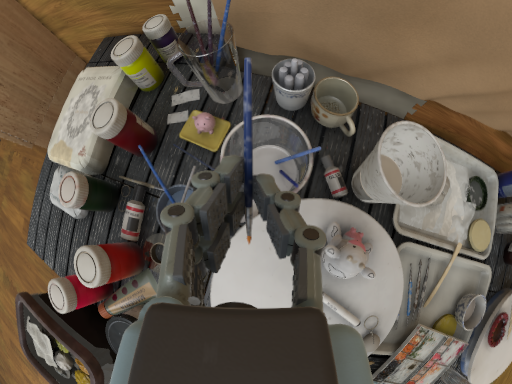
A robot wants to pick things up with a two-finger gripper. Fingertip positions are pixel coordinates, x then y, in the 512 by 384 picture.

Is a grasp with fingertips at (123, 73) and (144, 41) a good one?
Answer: Yes

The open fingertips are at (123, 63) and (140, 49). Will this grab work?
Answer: No

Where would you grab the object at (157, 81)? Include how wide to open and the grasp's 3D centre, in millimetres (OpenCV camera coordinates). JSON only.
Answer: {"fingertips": [[115, 71], [148, 42]], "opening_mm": 81, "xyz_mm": [-236, -257, 336]}

